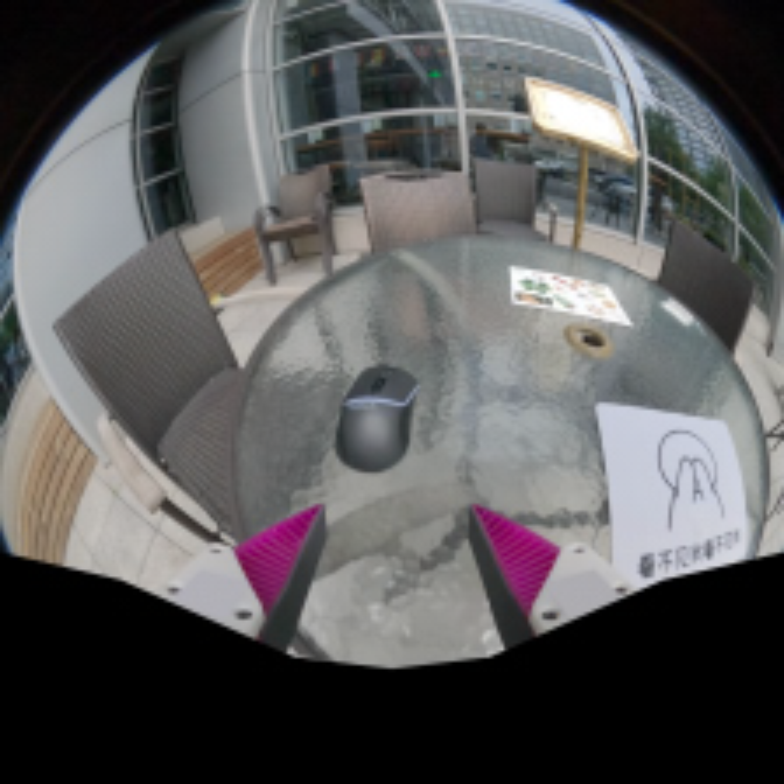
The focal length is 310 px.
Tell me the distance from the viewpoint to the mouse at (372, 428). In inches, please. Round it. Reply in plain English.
In this image, the depth of the mouse at (372, 428) is roughly 10 in.

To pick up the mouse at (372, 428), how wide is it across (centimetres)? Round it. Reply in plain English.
To fit around the mouse at (372, 428), the fingers should spread 6 cm.

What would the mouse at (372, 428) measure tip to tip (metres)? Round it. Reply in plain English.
At its longest, the mouse at (372, 428) measures roughly 0.10 m.

